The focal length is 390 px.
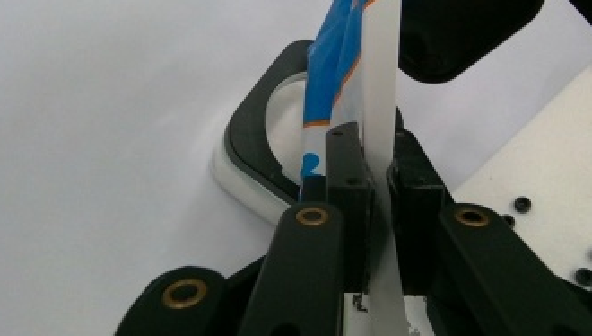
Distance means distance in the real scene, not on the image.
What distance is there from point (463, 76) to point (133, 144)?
0.870 ft

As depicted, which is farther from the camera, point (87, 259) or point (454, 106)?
point (454, 106)

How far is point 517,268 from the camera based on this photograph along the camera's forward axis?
58mm

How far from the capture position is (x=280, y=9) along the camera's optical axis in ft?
0.924

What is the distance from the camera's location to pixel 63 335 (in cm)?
20.8

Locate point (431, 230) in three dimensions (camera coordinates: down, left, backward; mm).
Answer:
(13, -29, -81)

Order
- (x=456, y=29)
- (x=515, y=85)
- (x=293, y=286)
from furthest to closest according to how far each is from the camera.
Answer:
(x=515, y=85)
(x=456, y=29)
(x=293, y=286)

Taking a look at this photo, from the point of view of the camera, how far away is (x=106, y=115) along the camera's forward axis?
23.3cm

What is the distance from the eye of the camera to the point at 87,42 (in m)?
0.237

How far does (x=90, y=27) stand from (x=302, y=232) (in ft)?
0.754

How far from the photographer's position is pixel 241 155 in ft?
0.553

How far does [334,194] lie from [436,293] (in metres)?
0.029

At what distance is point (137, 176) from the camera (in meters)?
0.232

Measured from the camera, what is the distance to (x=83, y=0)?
0.791 ft

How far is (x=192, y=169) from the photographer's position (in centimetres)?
24.2

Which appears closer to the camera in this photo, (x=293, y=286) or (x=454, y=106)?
(x=293, y=286)

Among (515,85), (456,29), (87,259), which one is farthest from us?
(515,85)

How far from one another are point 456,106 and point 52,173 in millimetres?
287

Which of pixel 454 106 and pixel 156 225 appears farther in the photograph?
pixel 454 106

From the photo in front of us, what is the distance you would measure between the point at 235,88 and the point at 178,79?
0.118ft

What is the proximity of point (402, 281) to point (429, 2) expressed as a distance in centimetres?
12.9

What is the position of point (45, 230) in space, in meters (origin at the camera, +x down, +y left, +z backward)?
(0.032, 0.129, -0.214)

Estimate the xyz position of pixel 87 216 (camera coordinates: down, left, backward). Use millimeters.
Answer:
(26, 112, -220)
